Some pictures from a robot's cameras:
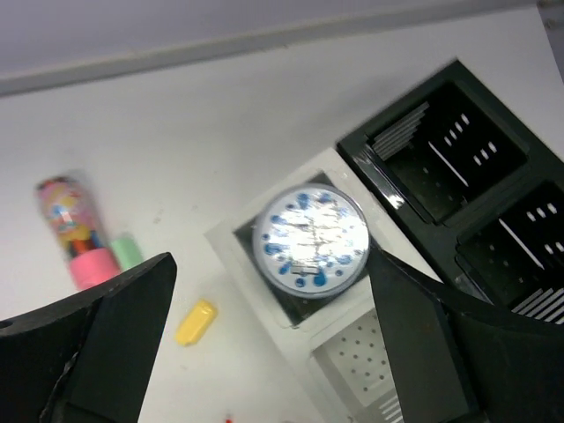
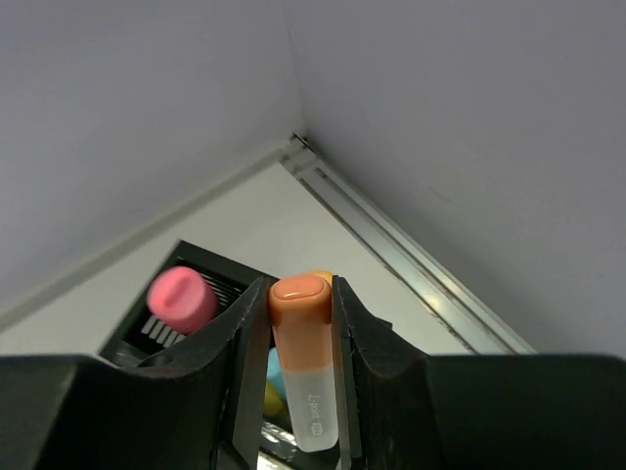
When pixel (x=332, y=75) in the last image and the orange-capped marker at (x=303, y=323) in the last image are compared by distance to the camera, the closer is the orange-capped marker at (x=303, y=323) in the last image.
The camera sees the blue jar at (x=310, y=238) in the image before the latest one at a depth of 0.191 m.
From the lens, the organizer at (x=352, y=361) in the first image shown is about 0.309 m away.
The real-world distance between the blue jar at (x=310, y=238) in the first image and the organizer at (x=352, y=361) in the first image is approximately 0.174 m.
